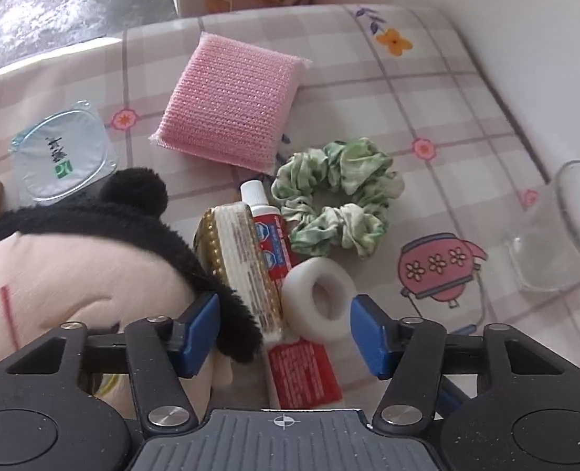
**Question:** I need to know if the point at x=444, y=357 is closer than 20 cm to the camera.
**Answer:** Yes

**Question:** Report the point-to-point distance between the point at x=442, y=359 and the point at x=444, y=357. (in centimetres)
**Answer:** About 0.6 cm

**Question:** Looking at this photo, what's the depth of the point at x=442, y=359, in centimetres?
**Answer:** About 8.5 cm

**Question:** How do the point at x=426, y=5 and the point at x=427, y=225 compare, which is closer to the camera?
**Answer:** The point at x=427, y=225

**Question:** Which is nearest the camera out of the point at x=103, y=271 and the point at x=12, y=96?
**Answer:** The point at x=103, y=271

**Question:** Has the point at x=246, y=319 got more than 31 cm of space between it and the camera?
**Answer:** No

**Question:** What is the true 3D distance from the point at x=103, y=271 to the point at x=246, y=319, in centimetres?
**Answer:** About 6.0 cm

